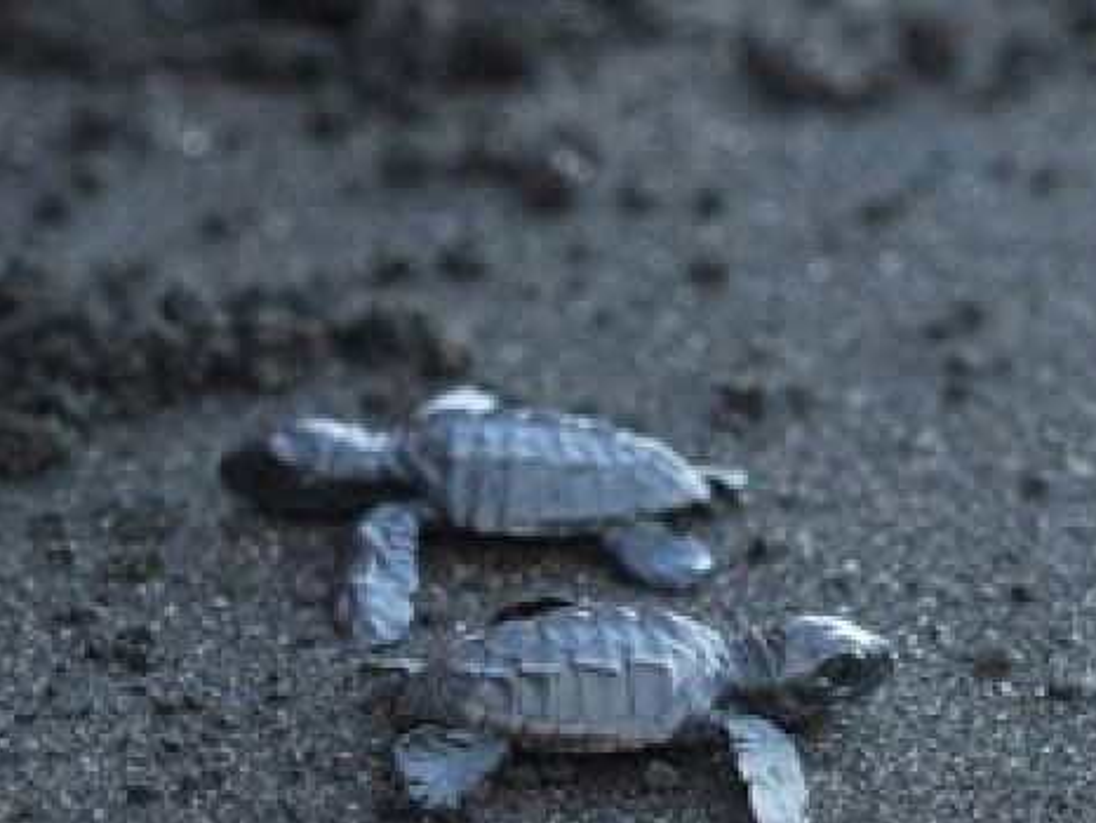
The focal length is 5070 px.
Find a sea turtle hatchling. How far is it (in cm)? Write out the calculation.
Position in the image: (629, 697)
Edges: (379, 668), (887, 676)
Size in the image = √((887 − 379)² + (676 − 668)²) = 508 px
Physical size ≈ 6.4 cm
Distance from the camera = focal length × physical size ÷ size in the image = 5070 × 6.4 ÷ 508 = 63.9 cm
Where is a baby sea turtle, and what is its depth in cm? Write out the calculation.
Position in the image: (478, 494)
Edges: (224, 483), (739, 494)
Size in the image = √((739 − 224)² + (494 − 483)²) = 515 px
Physical size ≈ 6.9 cm
Distance from the camera = focal length × physical size ÷ size in the image = 5070 × 6.9 ÷ 515 = 67.9 cm
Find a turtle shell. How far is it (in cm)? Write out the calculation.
Position in the image: (549, 471)
Edges: (419, 462), (711, 485)
Size in the image = √((711 − 419)² + (485 − 462)²) = 293 px
Physical size ≈ 3.9 cm
Distance from the camera = focal length × physical size ÷ size in the image = 5070 × 3.9 ÷ 293 = 67.5 cm
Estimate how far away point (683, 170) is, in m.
0.777
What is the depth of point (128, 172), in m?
0.770
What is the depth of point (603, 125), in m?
0.790
